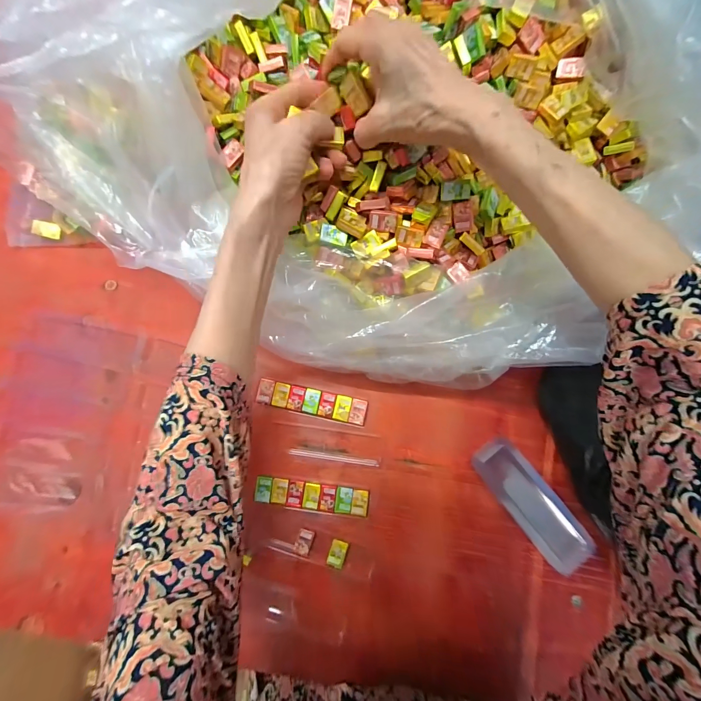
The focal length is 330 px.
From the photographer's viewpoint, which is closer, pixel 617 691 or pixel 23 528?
pixel 617 691

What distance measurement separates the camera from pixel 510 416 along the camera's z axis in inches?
14.06

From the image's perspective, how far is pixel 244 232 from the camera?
22.2cm

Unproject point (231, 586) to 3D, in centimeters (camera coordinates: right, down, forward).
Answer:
(-7.8, 15.4, 21.5)

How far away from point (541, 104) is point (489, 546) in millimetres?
448

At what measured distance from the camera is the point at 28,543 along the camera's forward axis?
0.356 meters

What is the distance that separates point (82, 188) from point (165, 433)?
9.17 inches

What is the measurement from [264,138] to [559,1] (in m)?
0.322

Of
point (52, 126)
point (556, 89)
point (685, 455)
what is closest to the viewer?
point (685, 455)

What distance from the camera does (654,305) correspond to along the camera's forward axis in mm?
180

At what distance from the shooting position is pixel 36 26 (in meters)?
0.188

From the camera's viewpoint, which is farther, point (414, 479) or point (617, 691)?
point (414, 479)

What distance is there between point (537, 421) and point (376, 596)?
0.250 metres

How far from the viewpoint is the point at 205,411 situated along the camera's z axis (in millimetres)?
218

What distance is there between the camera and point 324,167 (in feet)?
0.871

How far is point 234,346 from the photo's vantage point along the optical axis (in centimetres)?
23.2

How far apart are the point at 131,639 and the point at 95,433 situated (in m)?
0.266

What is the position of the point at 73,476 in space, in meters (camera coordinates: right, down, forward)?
(-0.309, 0.141, 0.367)

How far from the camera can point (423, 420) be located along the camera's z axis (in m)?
0.360

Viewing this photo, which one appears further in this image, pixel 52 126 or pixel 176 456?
pixel 52 126

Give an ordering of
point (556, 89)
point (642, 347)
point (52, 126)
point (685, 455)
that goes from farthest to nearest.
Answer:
point (556, 89)
point (52, 126)
point (642, 347)
point (685, 455)

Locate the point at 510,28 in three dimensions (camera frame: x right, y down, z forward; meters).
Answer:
(0.147, -0.296, 0.303)

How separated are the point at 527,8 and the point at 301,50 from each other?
0.689ft
